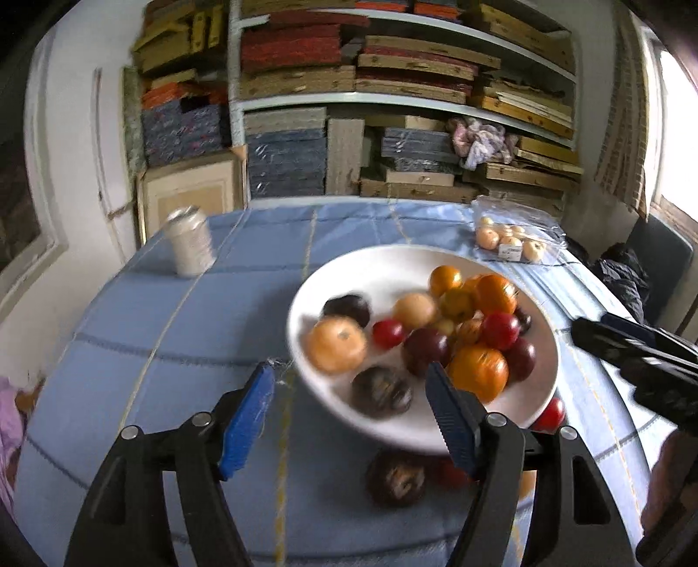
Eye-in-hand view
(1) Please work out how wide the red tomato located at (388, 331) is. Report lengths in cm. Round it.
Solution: Around 3 centimeters
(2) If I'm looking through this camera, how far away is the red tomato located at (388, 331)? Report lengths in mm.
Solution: Around 226 millimeters
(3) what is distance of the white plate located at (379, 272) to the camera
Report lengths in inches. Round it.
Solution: Around 13 inches
